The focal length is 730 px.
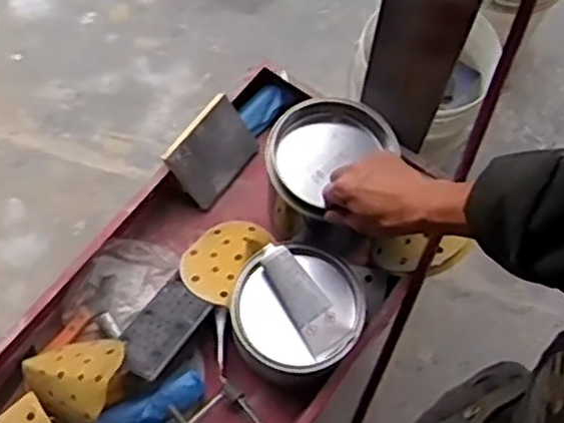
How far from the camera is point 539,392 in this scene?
394 mm

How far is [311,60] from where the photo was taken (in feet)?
6.113

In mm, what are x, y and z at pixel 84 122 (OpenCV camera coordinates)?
(-467, -210, 1726)

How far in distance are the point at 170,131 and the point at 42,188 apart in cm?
32.2

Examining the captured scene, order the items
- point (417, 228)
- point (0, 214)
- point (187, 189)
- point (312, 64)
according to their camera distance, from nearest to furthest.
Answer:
point (417, 228), point (187, 189), point (0, 214), point (312, 64)

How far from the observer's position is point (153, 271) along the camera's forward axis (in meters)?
0.923

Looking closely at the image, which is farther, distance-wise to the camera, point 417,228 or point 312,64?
point 312,64

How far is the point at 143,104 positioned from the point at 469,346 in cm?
92.7

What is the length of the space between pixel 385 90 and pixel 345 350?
318mm

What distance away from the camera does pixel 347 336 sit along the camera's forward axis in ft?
2.614

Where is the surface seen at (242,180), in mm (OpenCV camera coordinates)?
(-53, -41, 988)

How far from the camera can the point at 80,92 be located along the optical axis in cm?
181.5

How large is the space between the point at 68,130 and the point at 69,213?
225mm

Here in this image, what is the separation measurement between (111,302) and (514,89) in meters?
1.226

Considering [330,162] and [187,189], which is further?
[187,189]

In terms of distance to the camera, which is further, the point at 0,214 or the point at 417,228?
the point at 0,214

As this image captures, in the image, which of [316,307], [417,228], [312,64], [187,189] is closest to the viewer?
[417,228]

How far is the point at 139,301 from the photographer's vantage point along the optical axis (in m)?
0.900

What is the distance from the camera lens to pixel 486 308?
1.628 meters

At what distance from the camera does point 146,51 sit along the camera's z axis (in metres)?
1.882

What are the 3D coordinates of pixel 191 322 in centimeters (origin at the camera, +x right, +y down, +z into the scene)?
(-10.5, 12.8, 84.7)

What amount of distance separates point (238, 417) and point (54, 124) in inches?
43.24

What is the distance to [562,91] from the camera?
5.791ft
